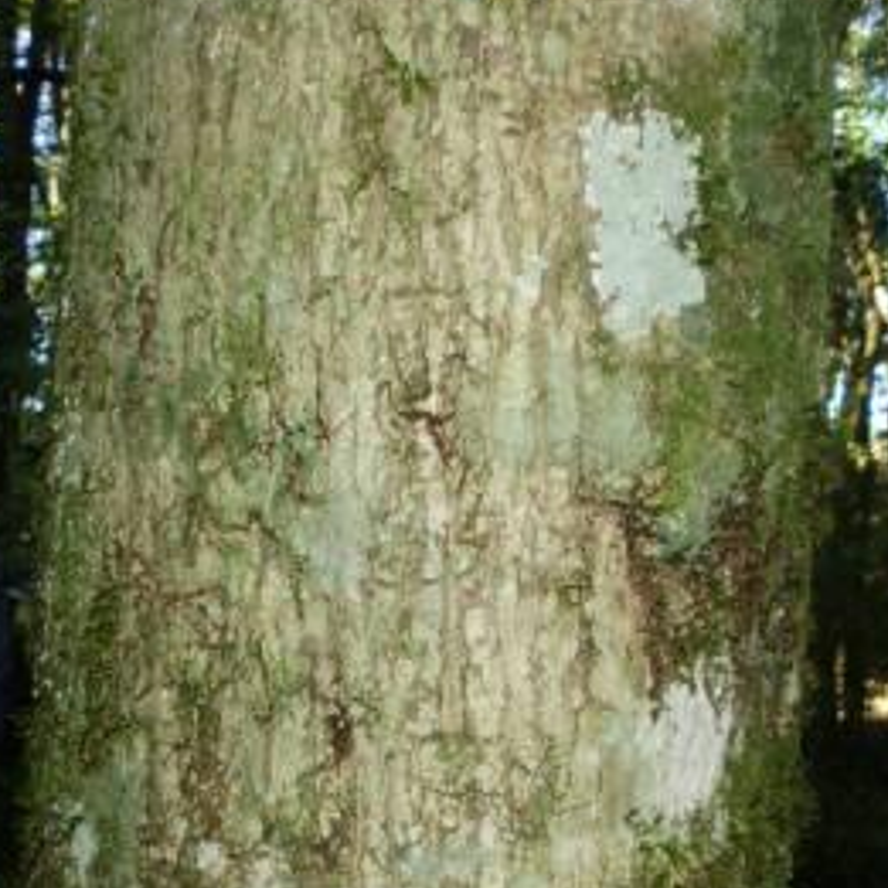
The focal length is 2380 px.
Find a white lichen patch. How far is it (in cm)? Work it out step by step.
Position in the image: (641, 219)
Endpoints: (634, 120), (648, 331)
Span in pixels = √((648 − 634)² + (331 − 120)²) = 211 px
Real span ≈ 11.9 cm
Distance from the camera = focal length × real span ÷ span in pixels = 2380 × 11.9 ÷ 211 = 134.2 cm
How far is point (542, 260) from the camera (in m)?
1.331
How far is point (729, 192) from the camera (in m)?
1.368
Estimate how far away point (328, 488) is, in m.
1.344
